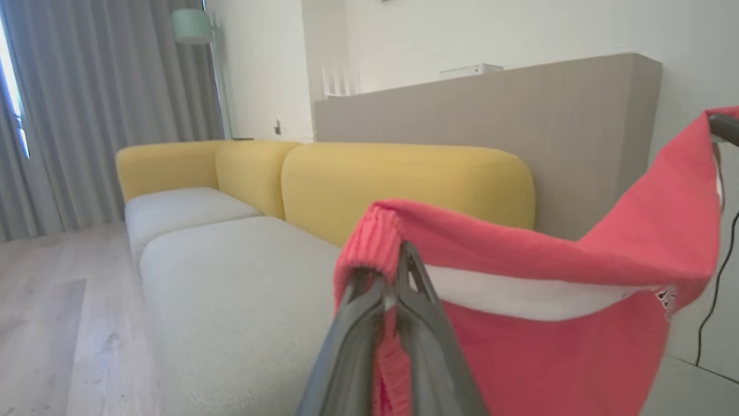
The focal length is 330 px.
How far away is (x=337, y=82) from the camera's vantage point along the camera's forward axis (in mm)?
1837

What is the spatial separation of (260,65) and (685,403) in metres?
2.575

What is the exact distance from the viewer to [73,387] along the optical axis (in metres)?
0.994

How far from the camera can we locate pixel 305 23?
5.811 feet

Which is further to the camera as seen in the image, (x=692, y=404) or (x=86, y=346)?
(x=86, y=346)

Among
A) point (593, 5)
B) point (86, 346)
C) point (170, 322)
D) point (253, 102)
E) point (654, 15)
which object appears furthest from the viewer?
point (253, 102)

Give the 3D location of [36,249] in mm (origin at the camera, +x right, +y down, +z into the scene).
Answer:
(-2299, 285, 2288)

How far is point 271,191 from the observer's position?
66.28 inches

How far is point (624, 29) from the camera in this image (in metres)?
0.899

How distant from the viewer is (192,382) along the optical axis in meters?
0.555

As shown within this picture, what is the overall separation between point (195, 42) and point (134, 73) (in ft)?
2.043

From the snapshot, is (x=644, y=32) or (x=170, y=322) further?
(x=644, y=32)

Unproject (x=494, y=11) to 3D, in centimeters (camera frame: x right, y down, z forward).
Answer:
(46.0, -72.2, 120.8)

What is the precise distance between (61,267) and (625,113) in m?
2.759

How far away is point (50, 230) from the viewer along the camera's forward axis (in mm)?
2670

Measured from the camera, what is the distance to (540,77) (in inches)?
33.89

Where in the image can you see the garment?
(564, 346)

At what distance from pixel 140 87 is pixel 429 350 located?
3616 millimetres
